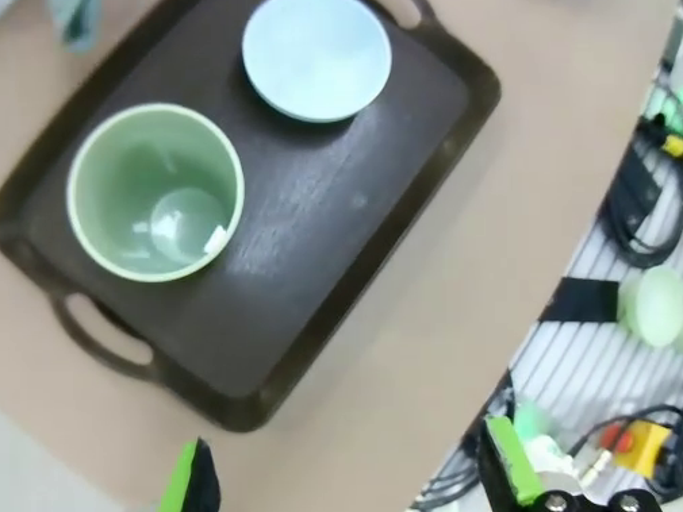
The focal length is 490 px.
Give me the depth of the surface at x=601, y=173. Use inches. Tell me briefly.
18.5in.
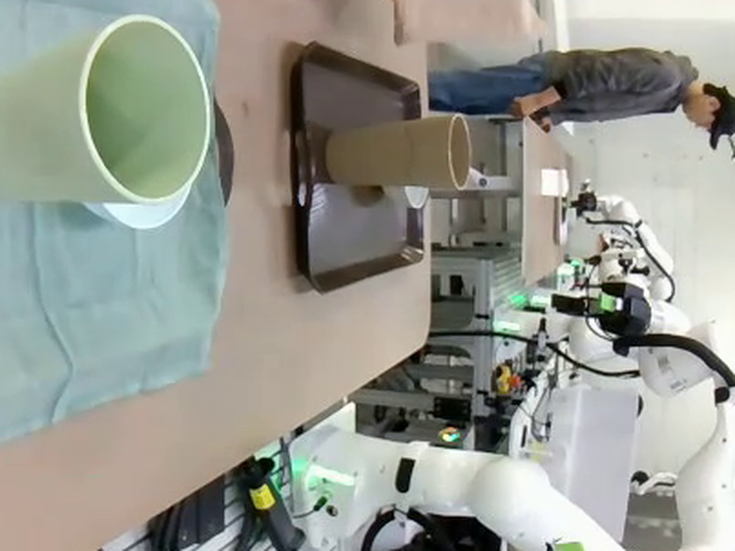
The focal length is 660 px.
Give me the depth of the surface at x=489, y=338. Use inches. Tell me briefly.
96.8in.
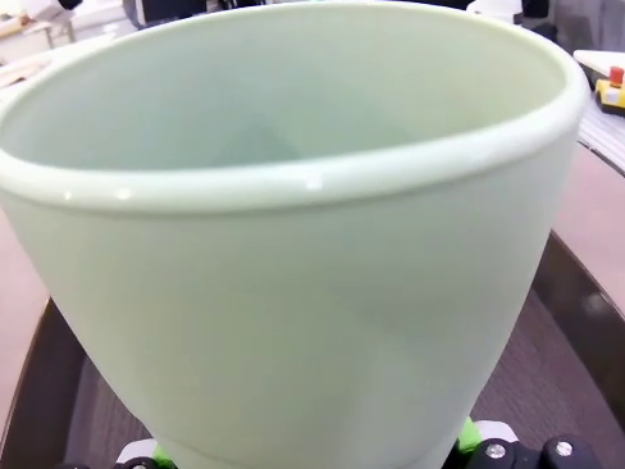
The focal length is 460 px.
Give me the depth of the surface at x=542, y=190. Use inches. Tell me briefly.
2.1in.
